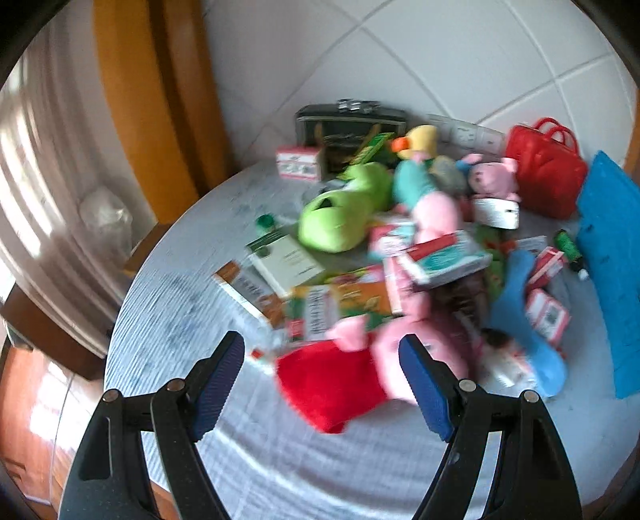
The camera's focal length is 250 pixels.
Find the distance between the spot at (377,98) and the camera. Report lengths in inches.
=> 21.1 inches
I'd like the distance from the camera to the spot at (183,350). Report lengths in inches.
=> 12.9 inches
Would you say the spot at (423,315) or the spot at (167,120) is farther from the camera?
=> The spot at (167,120)
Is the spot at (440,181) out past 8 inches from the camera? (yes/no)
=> Yes
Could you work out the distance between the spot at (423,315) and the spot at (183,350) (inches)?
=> 13.4 inches
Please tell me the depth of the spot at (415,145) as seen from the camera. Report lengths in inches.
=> 17.9 inches
